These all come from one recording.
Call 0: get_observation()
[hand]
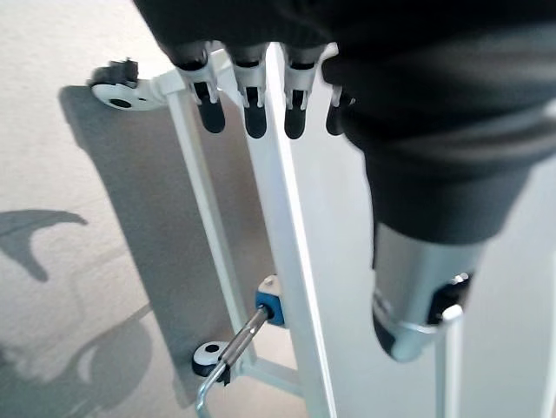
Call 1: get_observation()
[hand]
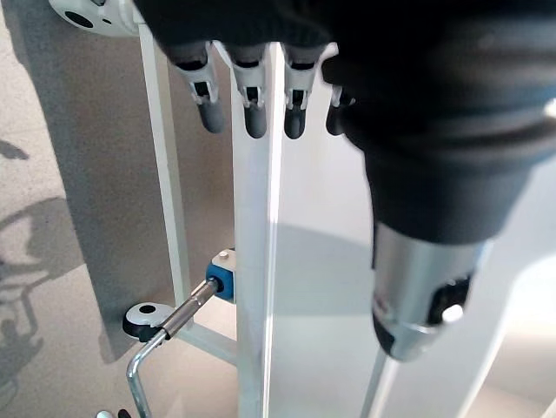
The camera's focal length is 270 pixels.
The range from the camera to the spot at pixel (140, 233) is 723 mm.
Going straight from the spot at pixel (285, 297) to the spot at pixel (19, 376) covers 674 mm.
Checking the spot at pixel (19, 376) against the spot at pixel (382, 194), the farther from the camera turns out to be the spot at pixel (19, 376).
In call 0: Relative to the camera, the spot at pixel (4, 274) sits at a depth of 462 mm.
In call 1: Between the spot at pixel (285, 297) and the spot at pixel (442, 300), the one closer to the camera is the spot at pixel (442, 300).
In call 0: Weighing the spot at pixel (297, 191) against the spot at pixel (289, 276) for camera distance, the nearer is the spot at pixel (297, 191).
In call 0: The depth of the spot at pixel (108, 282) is 592 mm.
